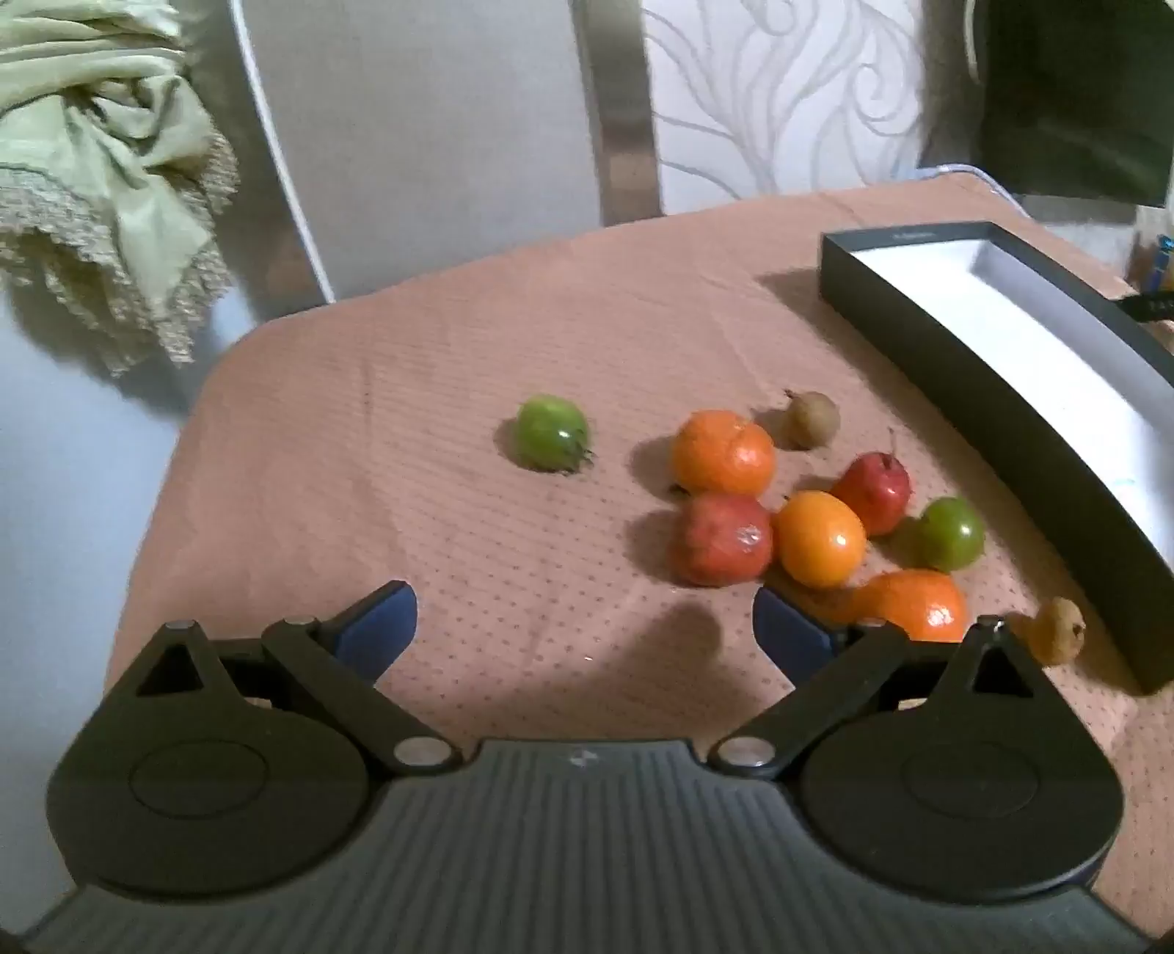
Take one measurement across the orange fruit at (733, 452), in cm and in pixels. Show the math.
Physical span ≈ 4.0 cm
Edges: (672, 450), (775, 454)
Span in pixels = √((775 - 672)² + (454 - 450)²) = 103 px
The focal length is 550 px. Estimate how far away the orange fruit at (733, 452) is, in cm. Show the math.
Depth = focal length × physical span / span in pixels = 550 × 4.0 / 103 = 21.4 cm
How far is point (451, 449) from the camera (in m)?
0.26
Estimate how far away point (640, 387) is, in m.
0.27
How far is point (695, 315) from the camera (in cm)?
31.4
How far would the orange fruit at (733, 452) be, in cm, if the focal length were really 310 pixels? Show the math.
Depth = focal length × physical span / span in pixels = 310 × 4.0 / 103 = 12.0 cm
